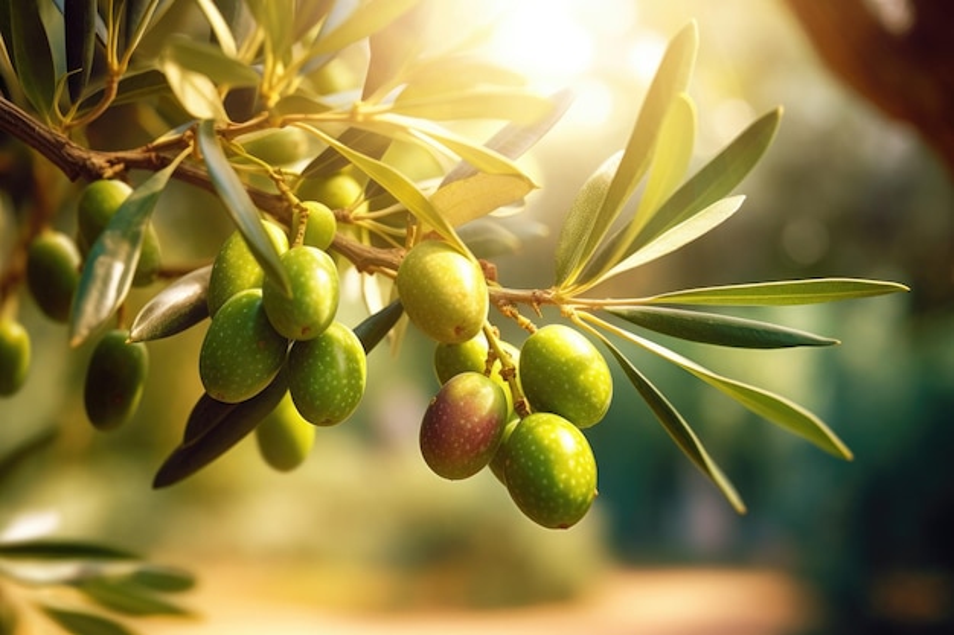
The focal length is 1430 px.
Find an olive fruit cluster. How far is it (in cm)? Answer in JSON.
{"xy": [281, 340], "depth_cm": 28.2}
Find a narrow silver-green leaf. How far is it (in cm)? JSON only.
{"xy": [781, 293], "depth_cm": 29.6}
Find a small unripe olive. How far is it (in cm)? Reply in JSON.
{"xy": [550, 471], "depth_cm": 27.9}
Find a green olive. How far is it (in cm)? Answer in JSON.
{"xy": [241, 349], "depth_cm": 27.1}
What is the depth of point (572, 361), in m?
0.29
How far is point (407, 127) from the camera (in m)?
0.27
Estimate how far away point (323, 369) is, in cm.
27.6
